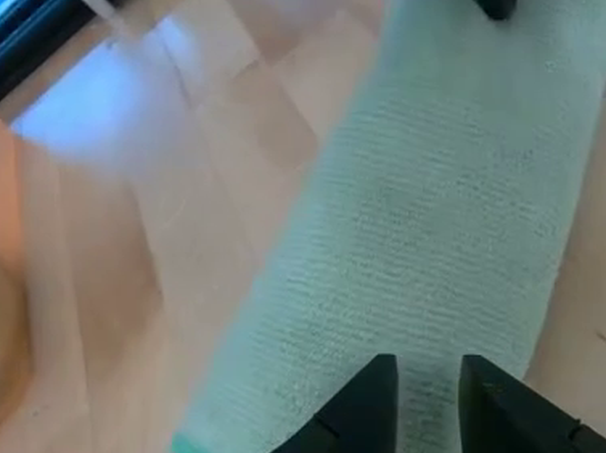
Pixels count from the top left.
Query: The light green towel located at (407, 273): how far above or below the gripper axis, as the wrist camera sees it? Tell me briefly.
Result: Estimate: 1.6 cm up.
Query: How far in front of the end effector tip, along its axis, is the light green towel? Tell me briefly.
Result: 2.4 cm in the pointing direction.
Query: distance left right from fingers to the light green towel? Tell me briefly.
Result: Best guess: 0.4 cm left.
